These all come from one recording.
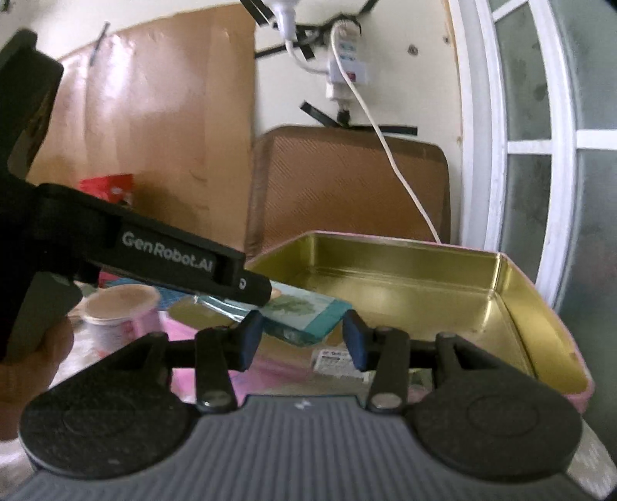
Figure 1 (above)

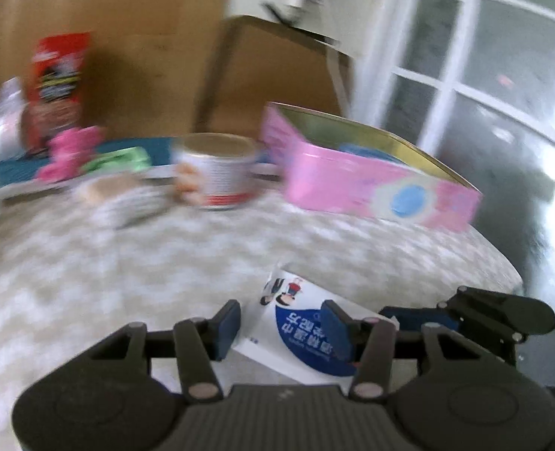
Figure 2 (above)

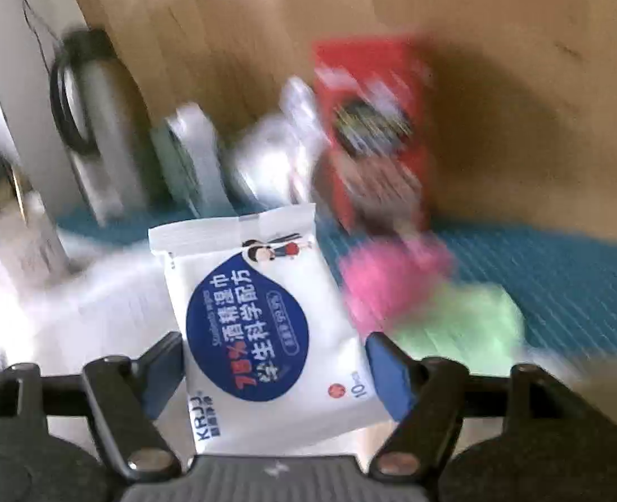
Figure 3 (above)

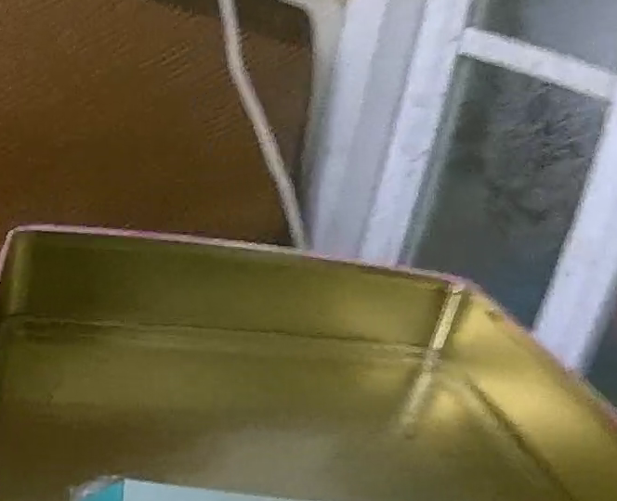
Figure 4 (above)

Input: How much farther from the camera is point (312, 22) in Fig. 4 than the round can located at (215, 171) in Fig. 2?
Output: 295mm
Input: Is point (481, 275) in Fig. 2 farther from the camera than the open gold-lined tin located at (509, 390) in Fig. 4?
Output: no
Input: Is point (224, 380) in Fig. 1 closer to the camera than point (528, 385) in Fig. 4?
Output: yes
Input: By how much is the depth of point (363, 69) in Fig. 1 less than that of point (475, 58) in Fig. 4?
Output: 142mm
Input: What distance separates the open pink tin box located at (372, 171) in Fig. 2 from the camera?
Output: about 279mm
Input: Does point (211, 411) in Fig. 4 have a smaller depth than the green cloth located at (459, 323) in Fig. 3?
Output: no
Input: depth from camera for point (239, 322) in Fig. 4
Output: about 428mm
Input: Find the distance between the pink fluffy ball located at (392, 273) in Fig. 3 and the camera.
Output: about 287mm
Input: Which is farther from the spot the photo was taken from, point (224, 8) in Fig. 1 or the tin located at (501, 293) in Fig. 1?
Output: point (224, 8) in Fig. 1
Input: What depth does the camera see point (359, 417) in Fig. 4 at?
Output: about 395mm
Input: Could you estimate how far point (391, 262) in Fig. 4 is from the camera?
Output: about 619mm
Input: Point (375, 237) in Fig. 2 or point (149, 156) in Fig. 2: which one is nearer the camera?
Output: point (375, 237) in Fig. 2
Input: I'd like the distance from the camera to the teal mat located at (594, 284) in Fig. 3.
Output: about 296mm
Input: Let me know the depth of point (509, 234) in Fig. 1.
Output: about 411mm
